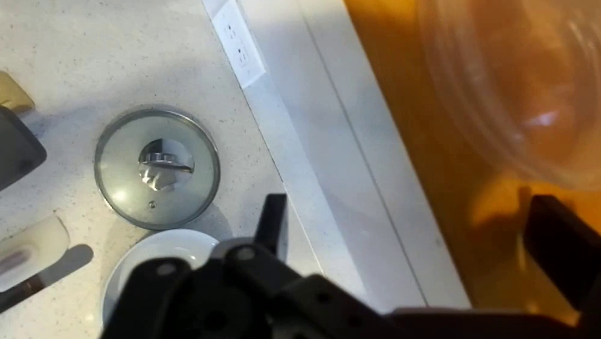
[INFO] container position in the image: <536, 74>
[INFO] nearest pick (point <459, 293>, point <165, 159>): Point <459, 293>.
